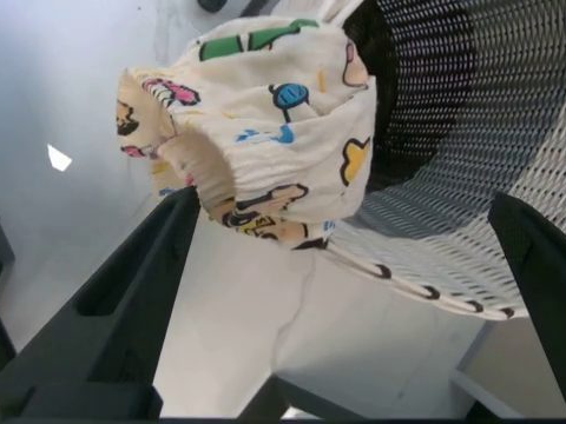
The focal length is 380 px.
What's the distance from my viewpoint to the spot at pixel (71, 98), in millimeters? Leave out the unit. 499
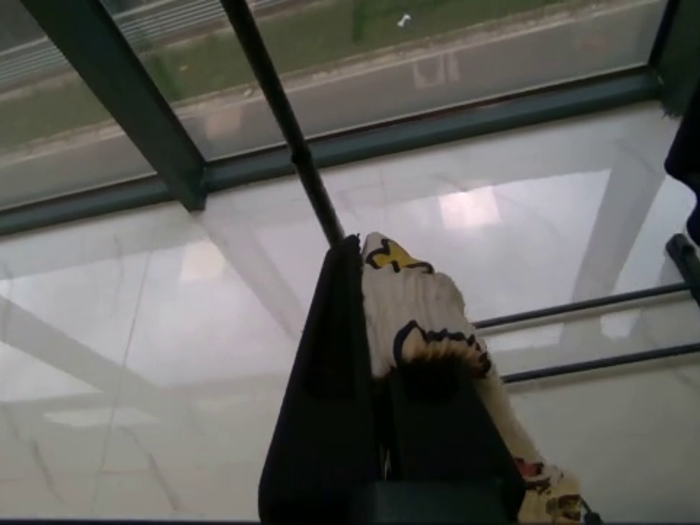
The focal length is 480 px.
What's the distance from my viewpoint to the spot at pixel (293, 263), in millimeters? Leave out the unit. 1334
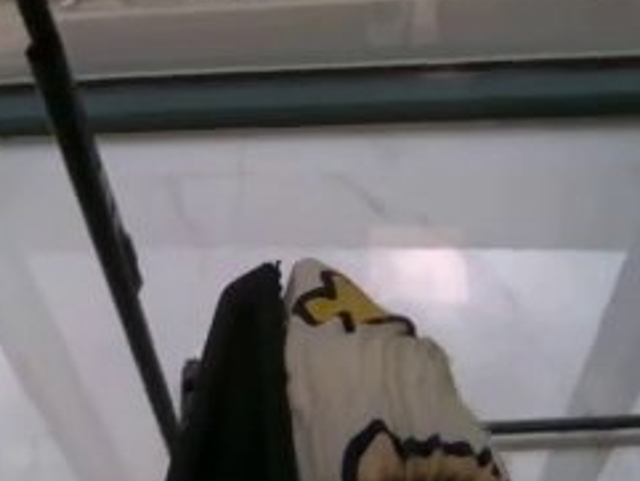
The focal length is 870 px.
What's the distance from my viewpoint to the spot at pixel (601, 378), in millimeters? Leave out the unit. 1233
